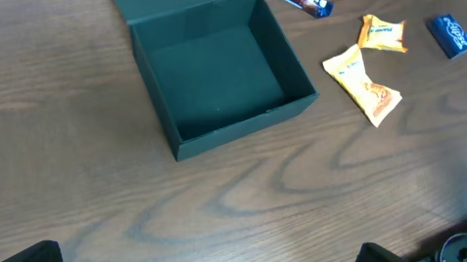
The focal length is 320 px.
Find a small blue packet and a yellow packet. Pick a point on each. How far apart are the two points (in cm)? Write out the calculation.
Small blue packet: pixel (450, 36), depth ≈ 54.8 cm
Yellow packet: pixel (381, 37), depth ≈ 53.0 cm
Offset across the image ≈ 13.2 cm
Depth offset = 54.8 − 53.0 = 1.8 cm
Total distance = √(offset across the image² + depth offset²) = √(13.2² + 1.8²) = 13.3 cm
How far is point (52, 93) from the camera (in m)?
0.46
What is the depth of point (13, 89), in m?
0.45
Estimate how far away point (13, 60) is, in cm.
46.5
